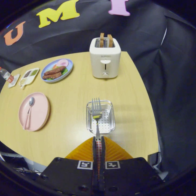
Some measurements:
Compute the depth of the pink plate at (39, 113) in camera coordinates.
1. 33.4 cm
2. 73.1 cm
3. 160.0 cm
1
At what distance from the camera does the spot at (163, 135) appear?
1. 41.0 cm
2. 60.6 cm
2
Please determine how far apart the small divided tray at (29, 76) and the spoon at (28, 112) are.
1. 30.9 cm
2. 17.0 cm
1
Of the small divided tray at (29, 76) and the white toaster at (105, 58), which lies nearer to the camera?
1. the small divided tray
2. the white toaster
2
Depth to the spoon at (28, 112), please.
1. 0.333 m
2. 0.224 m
1
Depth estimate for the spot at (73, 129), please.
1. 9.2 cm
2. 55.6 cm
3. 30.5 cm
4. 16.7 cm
3
